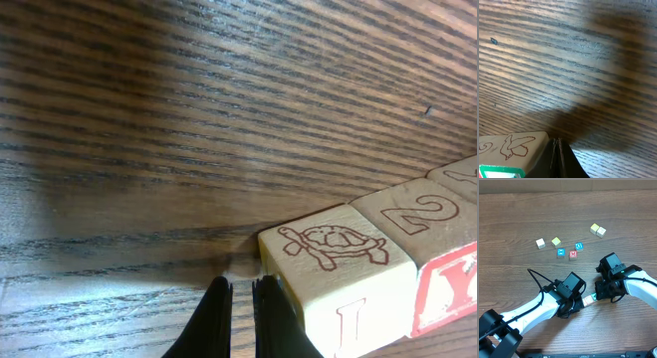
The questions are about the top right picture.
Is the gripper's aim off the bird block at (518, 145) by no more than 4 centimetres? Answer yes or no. yes
